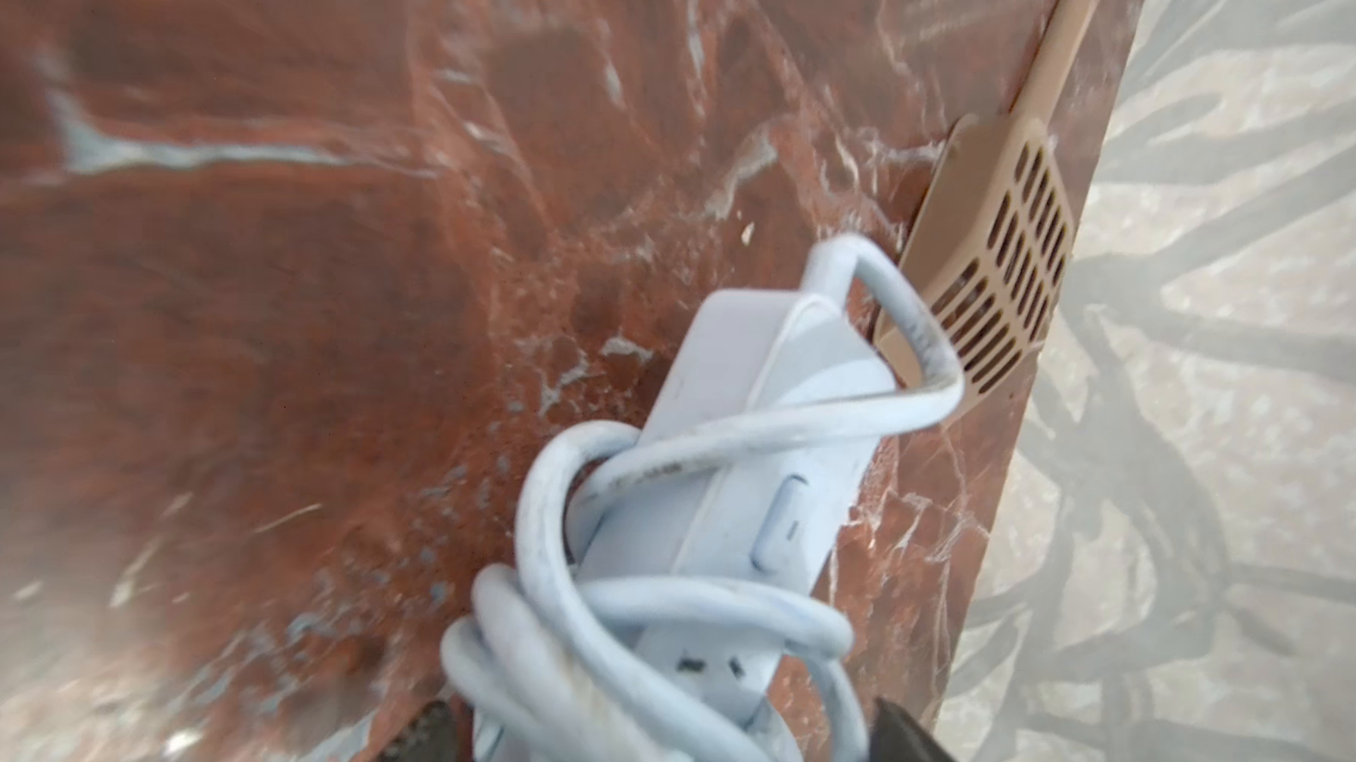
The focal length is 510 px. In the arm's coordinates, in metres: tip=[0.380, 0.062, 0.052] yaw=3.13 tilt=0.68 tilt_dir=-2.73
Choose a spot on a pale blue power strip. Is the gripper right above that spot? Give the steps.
Pale blue power strip: at (765, 415)
Where the gripper would land: (661, 723)
Offset right in the picture ~ 0.014 m
Offset up in the picture ~ 0.054 m
Picture right, in the arm's axes = (cos(yaw), sin(yaw)) = (cos(3.13), sin(3.13)) = (-1.000, 0.012)
Picture up, in the arm's axes = (-sin(yaw), cos(yaw)) = (-0.012, -1.000)
Move = offset right * picture right + offset up * picture up = 0.014 * (-1.000, 0.012) + 0.054 * (-0.012, -1.000) = (-0.015, -0.054) m
Target = tip + move = (0.380, 0.062) + (-0.015, -0.054) = (0.365, 0.008) m
Length of the move = sqrt((-0.015)**2 + (-0.054)**2) = 0.056 m
Lined up (within 0.02 m)? 0.056 >= 0.02, so no
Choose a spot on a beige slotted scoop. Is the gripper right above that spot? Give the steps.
Beige slotted scoop: at (1001, 235)
Where the gripper would land: (661, 723)
Offset right in the picture ~ 0.165 m
Offset up in the picture ~ 0.098 m
Picture right, in the arm's axes = (cos(yaw), sin(yaw)) = (cos(3.13), sin(3.13)) = (-1.000, 0.012)
Picture up, in the arm's axes = (-sin(yaw), cos(yaw)) = (-0.012, -1.000)
Move = offset right * picture right + offset up * picture up = 0.165 * (-1.000, 0.012) + 0.098 * (-0.012, -1.000) = (-0.166, -0.096) m
Target = tip + move = (0.380, 0.062) + (-0.166, -0.096) = (0.214, -0.034) m
Length of the move = sqrt((-0.166)**2 + (-0.096)**2) = 0.192 m
Lined up (within 0.02 m)? 0.192 >= 0.02, so no
